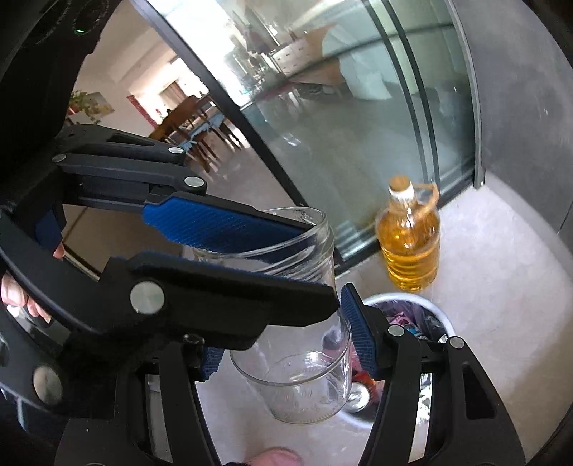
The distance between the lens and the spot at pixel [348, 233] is 0.582 m.
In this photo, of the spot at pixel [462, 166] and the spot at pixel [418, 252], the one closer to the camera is the spot at pixel [418, 252].
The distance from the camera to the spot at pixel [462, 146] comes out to 0.460 m.
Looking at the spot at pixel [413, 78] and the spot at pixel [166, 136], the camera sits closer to the spot at pixel [413, 78].
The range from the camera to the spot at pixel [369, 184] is 0.493 m.
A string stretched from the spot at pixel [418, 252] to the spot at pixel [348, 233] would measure 0.240 m.
